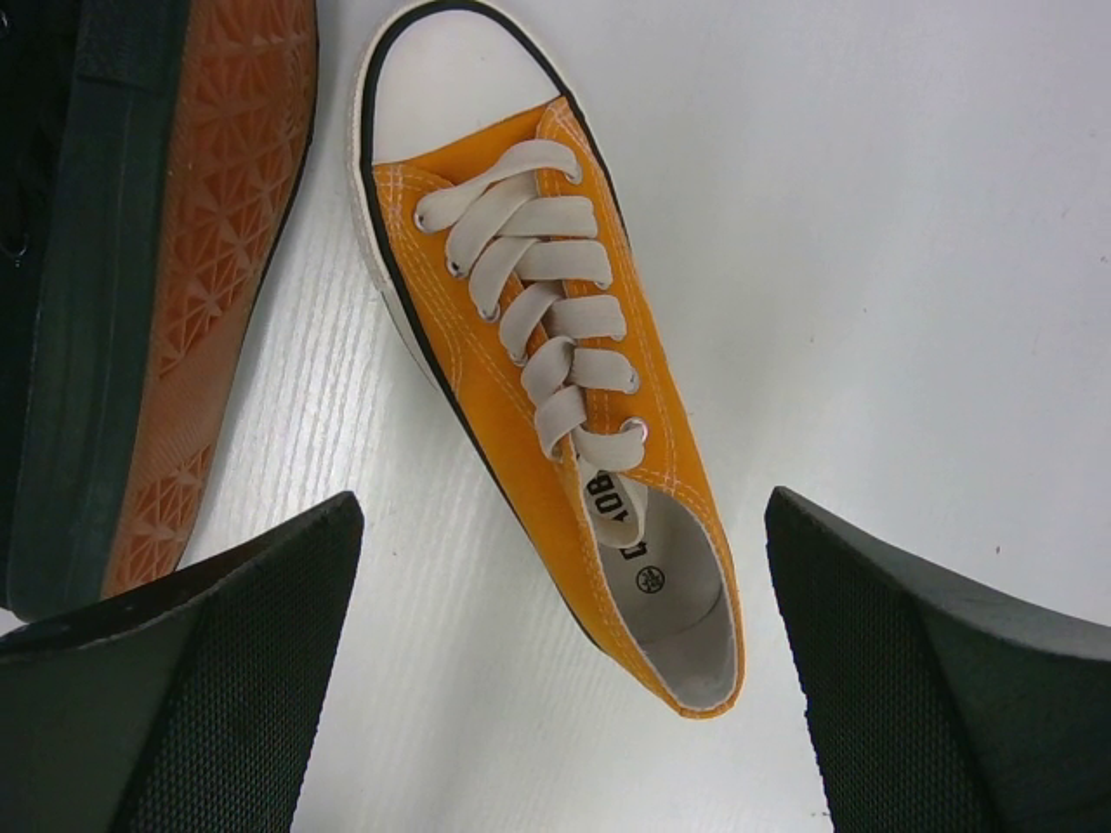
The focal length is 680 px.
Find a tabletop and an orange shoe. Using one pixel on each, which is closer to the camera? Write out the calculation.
Tabletop: at (903, 262), depth ~ 28.2 cm
Orange shoe: at (556, 400), depth ~ 20.1 cm
Depths: 20.1 < 28.2
Closer: orange shoe
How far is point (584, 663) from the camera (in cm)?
29.3
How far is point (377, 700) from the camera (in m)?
0.28
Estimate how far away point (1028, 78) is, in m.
0.28
